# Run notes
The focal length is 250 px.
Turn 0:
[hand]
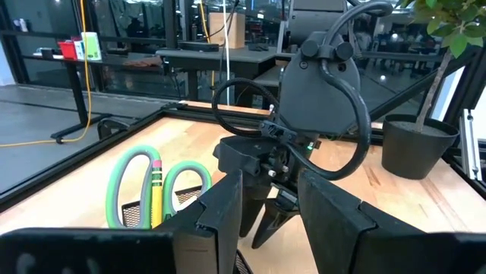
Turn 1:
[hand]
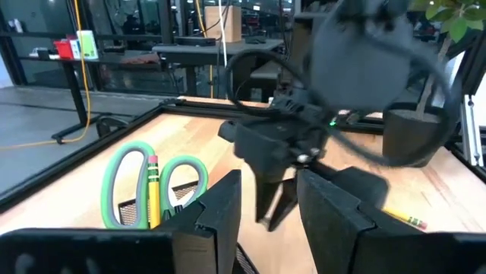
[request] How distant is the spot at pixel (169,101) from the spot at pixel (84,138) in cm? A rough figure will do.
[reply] 225 centimeters.
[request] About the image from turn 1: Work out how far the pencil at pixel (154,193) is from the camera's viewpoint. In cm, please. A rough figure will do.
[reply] 18 centimeters.
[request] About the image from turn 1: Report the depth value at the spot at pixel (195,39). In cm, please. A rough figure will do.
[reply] 107 centimeters.
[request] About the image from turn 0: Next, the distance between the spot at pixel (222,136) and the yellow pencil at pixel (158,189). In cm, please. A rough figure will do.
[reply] 44 centimeters.
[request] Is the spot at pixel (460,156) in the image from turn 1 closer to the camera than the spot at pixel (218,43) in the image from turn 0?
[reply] Yes.
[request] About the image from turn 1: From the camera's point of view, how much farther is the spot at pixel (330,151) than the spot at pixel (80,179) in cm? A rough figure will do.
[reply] 11 centimeters.
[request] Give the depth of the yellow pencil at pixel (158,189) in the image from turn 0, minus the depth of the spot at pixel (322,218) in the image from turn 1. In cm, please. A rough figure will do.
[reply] 11 centimeters.
